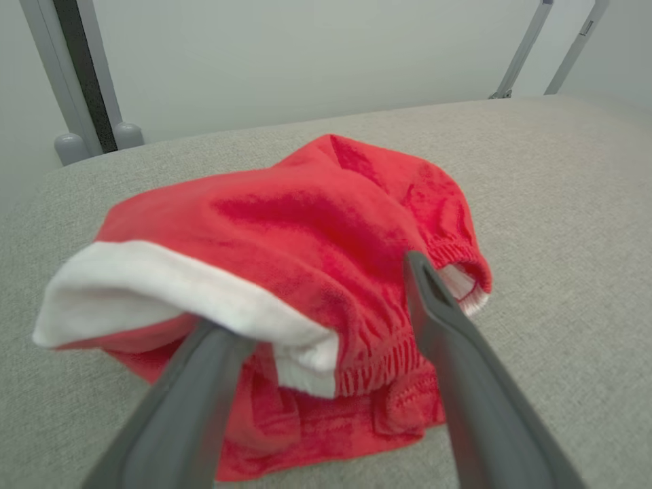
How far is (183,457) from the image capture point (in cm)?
5.6

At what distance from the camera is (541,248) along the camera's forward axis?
249 mm

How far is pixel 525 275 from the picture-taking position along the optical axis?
0.23 meters

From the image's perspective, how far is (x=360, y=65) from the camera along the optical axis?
67.8 centimetres

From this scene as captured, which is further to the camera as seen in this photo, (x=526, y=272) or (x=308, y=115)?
(x=308, y=115)

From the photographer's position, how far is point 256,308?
8.1cm

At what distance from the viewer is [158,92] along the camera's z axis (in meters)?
0.52

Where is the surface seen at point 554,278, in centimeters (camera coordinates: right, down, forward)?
(16.4, 2.4, 22.9)

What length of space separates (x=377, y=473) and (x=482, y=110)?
0.47 meters

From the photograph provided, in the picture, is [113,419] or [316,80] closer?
[113,419]

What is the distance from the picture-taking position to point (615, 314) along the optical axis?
215 mm

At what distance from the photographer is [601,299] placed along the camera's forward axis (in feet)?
0.73

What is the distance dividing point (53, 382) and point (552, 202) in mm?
384

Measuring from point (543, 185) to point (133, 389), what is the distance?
366 millimetres

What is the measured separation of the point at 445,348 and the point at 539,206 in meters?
0.28

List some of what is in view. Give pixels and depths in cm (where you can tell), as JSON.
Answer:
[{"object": "white band", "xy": [221, 298]}, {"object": "seat", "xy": [587, 238], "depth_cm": 26.6}]

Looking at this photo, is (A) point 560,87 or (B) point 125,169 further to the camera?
(A) point 560,87

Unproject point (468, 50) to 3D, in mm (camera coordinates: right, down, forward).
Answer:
(357, -489, 806)
